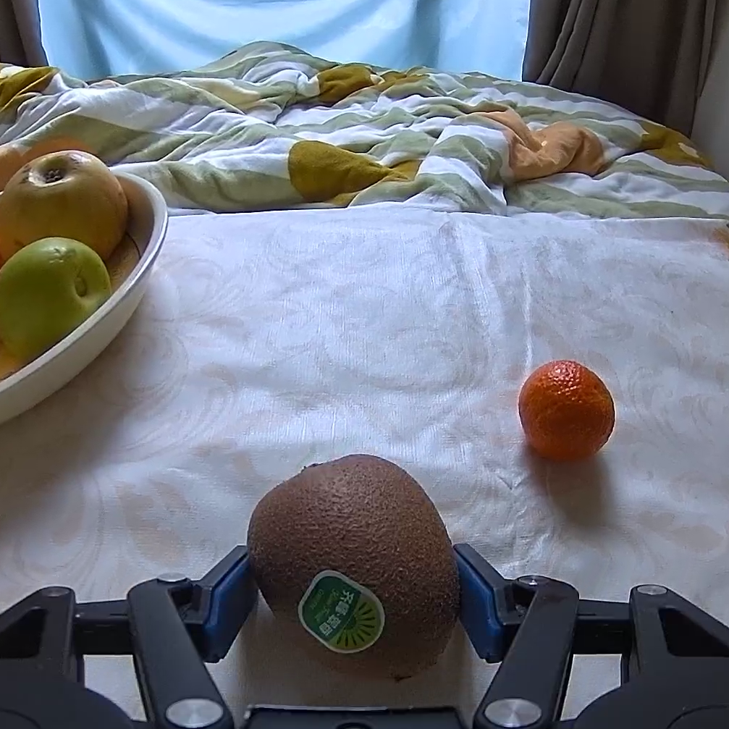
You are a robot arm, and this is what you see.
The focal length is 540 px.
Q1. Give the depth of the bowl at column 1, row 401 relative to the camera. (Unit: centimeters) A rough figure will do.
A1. I'd estimate 17 centimeters.

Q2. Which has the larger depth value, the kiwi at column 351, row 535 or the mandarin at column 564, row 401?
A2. The mandarin is the farther one.

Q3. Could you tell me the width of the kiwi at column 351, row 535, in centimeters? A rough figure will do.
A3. 5 centimeters wide.

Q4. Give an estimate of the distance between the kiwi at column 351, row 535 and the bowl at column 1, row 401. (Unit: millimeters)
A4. It comes to 143 millimeters.

